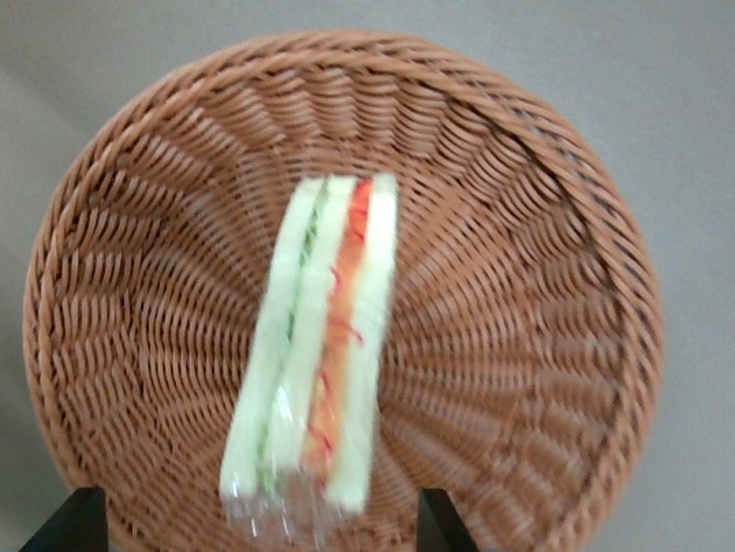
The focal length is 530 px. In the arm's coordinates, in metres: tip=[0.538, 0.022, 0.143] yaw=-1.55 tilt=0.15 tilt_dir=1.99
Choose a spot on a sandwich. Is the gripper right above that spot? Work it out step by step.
Sandwich: at (316, 347)
Going straight down, the gripper lands at: (276, 469)
Gap right in the image: about 0.011 m
Gap up in the image: about 0.036 m
Image right, in the arm's axes = (cos(yaw), sin(yaw)) = (cos(-1.55), sin(-1.55)) = (0.021, -1.000)
Image up, in the arm's axes = (-sin(yaw), cos(yaw)) = (1.000, 0.021)
Move = gap right * image right + gap up * image up = 0.011 * (0.021, -1.000) + 0.036 * (1.000, 0.021) = (0.036, -0.010) m
Goal = tip + move = (0.538, 0.022) + (0.036, -0.010) = (0.574, 0.012) m
Length of the move = sqrt(0.036^2 + (-0.010)^2) = 0.037 m
Lined up (within 0.02 m)? 0.037 >= 0.02, so no
